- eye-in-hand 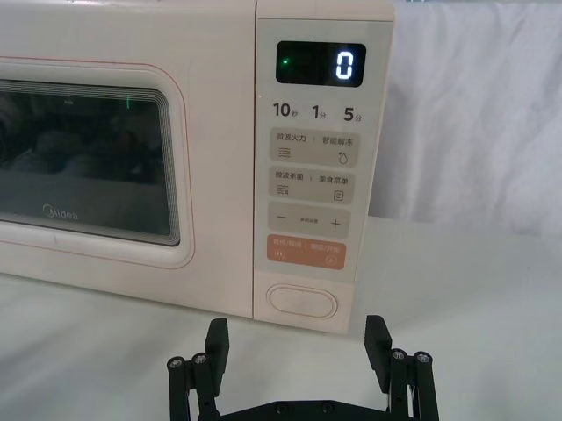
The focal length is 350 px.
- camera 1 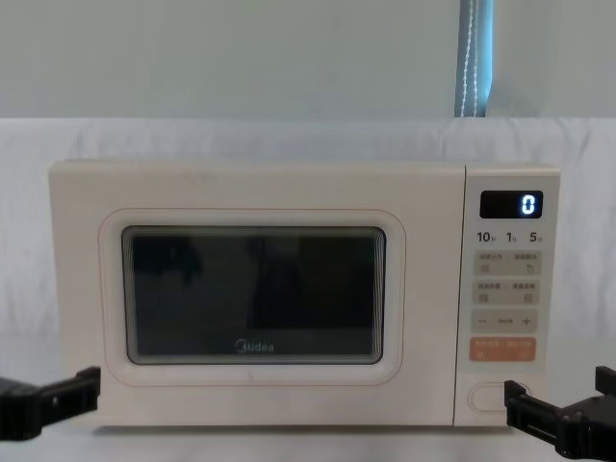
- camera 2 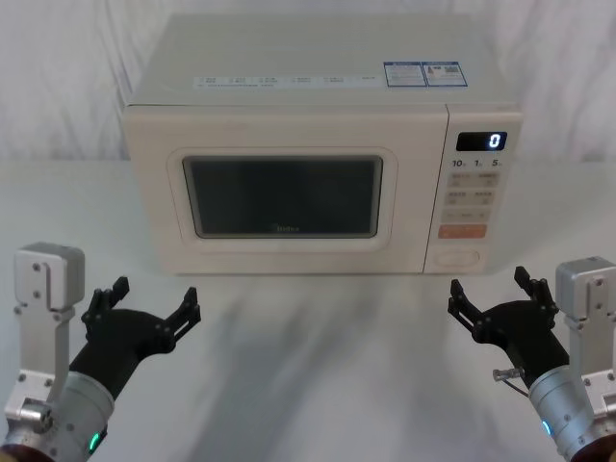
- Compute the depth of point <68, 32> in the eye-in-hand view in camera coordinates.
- 22.9 cm
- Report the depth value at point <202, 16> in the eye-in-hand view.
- 21.0 cm
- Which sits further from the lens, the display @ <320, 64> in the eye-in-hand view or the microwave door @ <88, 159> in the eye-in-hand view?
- the microwave door
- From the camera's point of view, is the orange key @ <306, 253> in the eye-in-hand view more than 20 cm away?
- yes
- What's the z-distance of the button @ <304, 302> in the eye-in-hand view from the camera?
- 28.1 cm
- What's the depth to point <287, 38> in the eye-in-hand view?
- 20.5 cm
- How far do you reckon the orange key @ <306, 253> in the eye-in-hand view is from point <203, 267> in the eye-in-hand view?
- 9.0 cm
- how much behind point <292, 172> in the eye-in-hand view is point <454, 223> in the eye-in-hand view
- 36.2 cm
